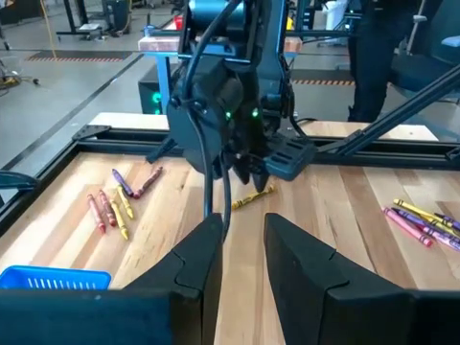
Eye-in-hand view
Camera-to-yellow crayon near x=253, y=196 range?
0.491 meters
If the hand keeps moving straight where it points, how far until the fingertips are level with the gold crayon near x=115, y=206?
0.333 meters
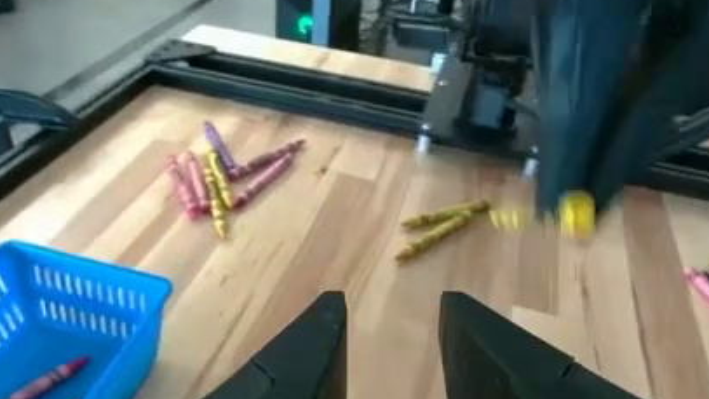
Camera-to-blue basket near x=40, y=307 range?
0.352 meters
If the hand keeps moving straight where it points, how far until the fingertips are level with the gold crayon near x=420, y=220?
0.345 meters
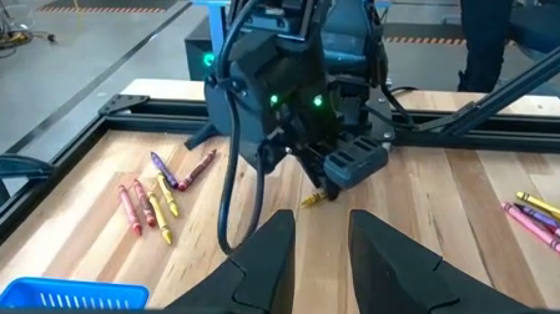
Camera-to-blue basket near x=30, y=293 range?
0.318 meters
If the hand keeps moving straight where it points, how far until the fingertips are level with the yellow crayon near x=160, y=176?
0.378 meters
